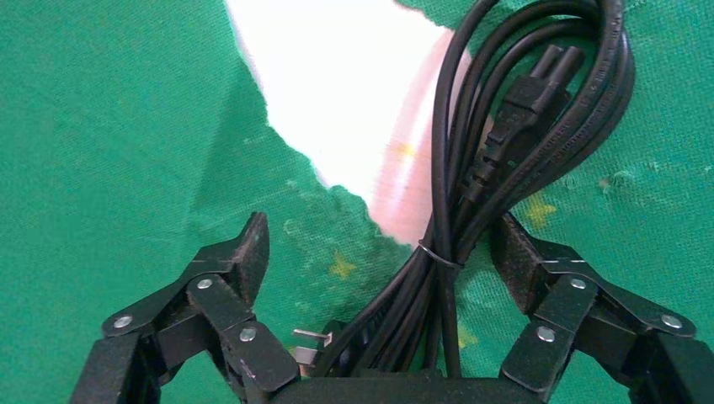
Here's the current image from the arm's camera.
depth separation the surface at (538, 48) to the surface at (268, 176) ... 0.031 m
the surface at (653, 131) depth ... 0.137 m
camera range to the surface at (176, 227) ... 0.185 m
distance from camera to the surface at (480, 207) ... 0.139 m
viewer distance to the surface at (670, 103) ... 0.134 m
